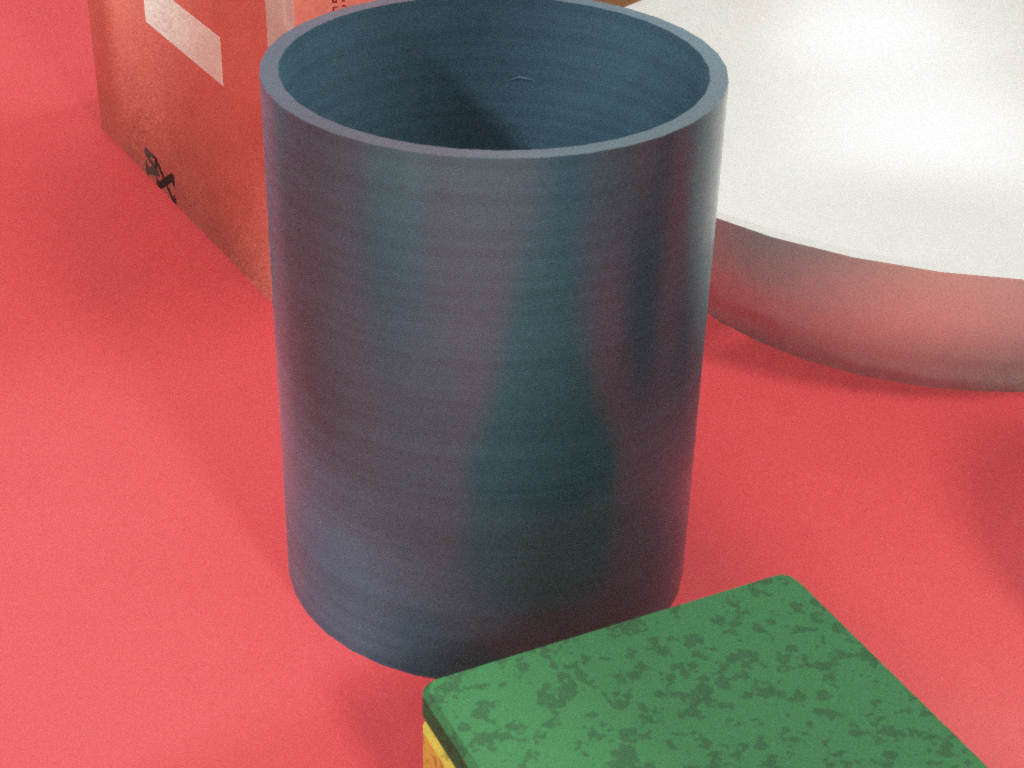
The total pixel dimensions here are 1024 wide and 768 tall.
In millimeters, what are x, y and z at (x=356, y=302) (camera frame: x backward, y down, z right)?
(-263, -13, -24)

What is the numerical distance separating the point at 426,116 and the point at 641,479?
8.3 cm

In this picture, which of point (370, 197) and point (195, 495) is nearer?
point (370, 197)

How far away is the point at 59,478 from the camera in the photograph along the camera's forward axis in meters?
0.347

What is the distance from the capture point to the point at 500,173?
0.803ft

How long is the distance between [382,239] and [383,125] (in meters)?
0.064

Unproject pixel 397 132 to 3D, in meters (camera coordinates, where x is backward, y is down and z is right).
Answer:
(-0.315, -0.047, -0.022)

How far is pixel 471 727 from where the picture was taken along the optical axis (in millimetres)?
247

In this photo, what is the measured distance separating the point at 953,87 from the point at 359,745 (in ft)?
0.946

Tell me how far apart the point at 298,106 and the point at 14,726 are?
0.116 meters

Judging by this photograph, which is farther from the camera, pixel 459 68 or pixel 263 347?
pixel 263 347

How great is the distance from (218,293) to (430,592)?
0.508 ft

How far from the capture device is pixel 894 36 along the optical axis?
0.482m

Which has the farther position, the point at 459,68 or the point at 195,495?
the point at 195,495

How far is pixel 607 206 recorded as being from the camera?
252 mm

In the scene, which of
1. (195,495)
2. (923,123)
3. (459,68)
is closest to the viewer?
(459,68)

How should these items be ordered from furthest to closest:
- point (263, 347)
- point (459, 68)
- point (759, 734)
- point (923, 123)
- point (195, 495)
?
point (923, 123), point (263, 347), point (195, 495), point (459, 68), point (759, 734)

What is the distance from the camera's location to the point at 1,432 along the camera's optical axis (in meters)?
0.361

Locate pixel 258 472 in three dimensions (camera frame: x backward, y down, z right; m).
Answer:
(-0.350, 0.018, -0.053)

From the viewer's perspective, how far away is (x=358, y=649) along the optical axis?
0.987 feet

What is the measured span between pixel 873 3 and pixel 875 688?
0.277 metres

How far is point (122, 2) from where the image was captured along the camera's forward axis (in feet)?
1.492

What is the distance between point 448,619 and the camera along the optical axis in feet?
0.946
